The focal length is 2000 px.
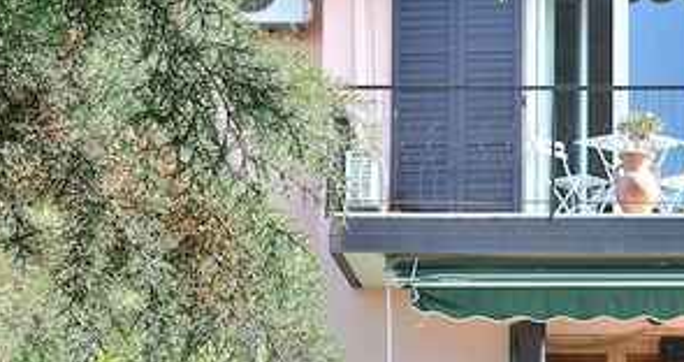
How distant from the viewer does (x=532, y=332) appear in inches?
761

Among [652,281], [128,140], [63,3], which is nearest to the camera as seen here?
[63,3]

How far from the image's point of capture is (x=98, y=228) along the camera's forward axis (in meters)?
8.18

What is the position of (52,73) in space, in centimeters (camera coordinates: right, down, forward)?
(-113, -42, 799)

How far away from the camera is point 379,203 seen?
18.9 m

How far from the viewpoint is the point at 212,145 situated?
6.60 m

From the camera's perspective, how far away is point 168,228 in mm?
8369

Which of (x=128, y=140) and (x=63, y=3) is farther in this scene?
(x=128, y=140)

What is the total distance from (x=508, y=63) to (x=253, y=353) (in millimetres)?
11423

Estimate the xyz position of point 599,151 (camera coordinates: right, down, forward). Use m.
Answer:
(2.50, -0.28, 19.32)

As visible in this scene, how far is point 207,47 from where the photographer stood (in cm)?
639

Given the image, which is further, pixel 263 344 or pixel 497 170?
pixel 497 170

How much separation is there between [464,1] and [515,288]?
129 inches

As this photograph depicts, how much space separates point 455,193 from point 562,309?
1959 millimetres

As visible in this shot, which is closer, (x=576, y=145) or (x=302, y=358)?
(x=302, y=358)

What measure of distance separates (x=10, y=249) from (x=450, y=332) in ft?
39.7

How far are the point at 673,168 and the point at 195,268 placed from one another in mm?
11603

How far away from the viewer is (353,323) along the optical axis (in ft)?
66.4

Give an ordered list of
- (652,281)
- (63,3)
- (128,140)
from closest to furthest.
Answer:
(63,3) < (128,140) < (652,281)

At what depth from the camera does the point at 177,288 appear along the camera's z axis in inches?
337

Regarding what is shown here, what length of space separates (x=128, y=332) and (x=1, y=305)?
183 cm

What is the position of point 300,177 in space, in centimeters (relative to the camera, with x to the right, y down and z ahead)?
(-17, -1, 809)

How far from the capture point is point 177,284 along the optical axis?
854cm
